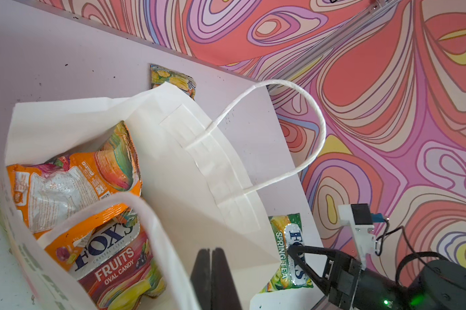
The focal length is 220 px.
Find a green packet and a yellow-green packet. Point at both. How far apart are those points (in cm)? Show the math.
Green packet: at (290, 277), depth ~ 39.9 cm
Yellow-green packet: at (163, 75), depth ~ 54.8 cm
Offset in the image plane ~ 45.3 cm
Depth offset = 54.8 - 39.9 = 14.9 cm
Straight-line distance = sqrt(offset in the image plane**2 + depth offset**2) = sqrt(45.3**2 + 14.9**2) = 47.7 cm
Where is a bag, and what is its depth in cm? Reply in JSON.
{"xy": [219, 195], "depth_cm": 27.2}
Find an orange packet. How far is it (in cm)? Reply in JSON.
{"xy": [58, 187], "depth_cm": 22.9}
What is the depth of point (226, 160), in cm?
25.8
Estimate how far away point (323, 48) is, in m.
0.840
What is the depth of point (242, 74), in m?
0.895
